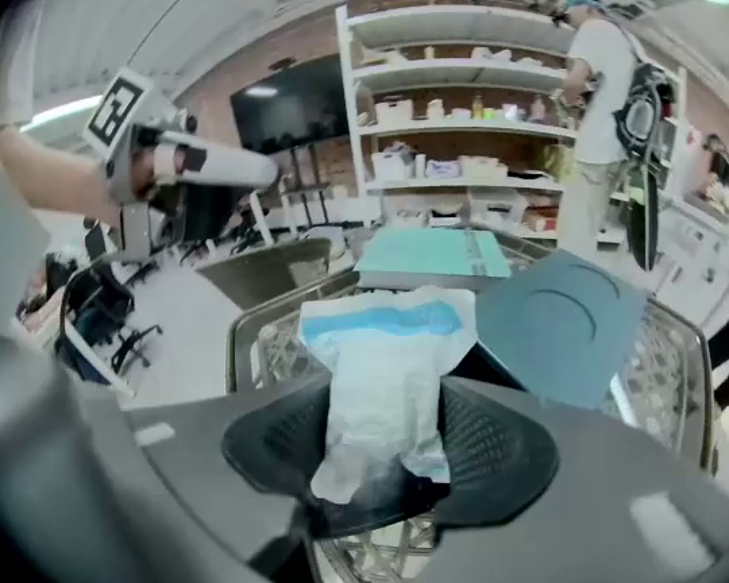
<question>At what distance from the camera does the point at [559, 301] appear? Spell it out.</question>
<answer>Seventeen centimetres</answer>
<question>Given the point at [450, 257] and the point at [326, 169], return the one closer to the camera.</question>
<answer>The point at [450, 257]</answer>
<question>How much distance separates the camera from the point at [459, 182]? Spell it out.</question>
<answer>One hundred thirty centimetres</answer>
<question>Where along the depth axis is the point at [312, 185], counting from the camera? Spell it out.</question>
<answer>One hundred eighty-seven centimetres</answer>
